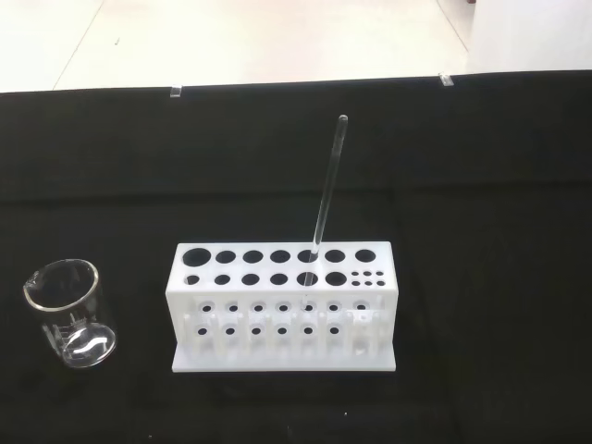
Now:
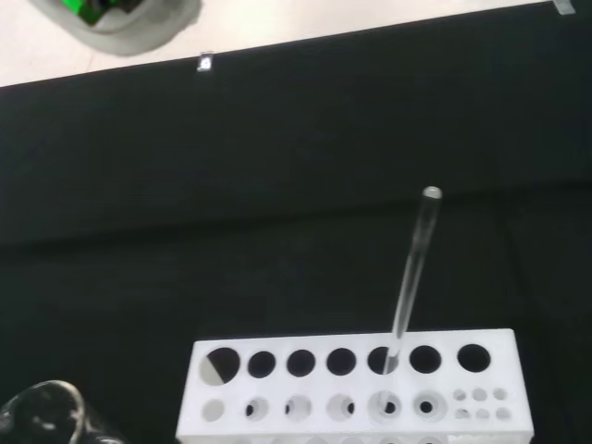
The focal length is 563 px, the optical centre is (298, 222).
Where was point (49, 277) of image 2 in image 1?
[46, 224]
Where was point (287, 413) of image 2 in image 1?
[243, 281]
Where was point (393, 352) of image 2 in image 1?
[314, 251]
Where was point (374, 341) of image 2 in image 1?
[302, 247]
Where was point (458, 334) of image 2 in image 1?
[356, 244]
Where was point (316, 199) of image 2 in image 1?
[262, 185]
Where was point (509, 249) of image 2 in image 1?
[395, 222]
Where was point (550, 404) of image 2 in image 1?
[414, 308]
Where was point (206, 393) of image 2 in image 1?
[187, 270]
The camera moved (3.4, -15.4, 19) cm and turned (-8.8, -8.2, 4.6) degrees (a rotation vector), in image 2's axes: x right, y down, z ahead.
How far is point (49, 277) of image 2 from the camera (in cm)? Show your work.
Match in image 1: (46, 224)
Lens distortion: small
Corrected for the turn = (46, 224) rotated by (8.8, 8.2, -4.6) degrees = (133, 155)
Parallax in y = 155 − 277 = -122 px
Pixels from centre = 155 − 222 = -67 px
Depth = (focal length × move down − pixels from centre × move ahead) / parallax = (563 × (-15.4) − (-67) × 19) / (-122) = (-8670.2 − (-1273)) / (-122) = -7397.2 / (-122) = 60.6 cm
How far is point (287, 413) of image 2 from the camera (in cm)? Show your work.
Match in image 1: (243, 281)
Lens distortion: small
Corrected for the turn = (243, 281) rotated by (8.8, 8.2, -4.6) degrees = (325, 195)
Parallax in y = 195 − 413 = -218 px
Pixels from centre = 195 − 222 = -27 px
Depth = (focal length × move down − pixels from centre × move ahead) / parallax = (563 × (-15.4) − (-27) × 19) / (-218) = (-8670.2 − (-513)) / (-218) = -8157.2 / (-218) = 37.4 cm
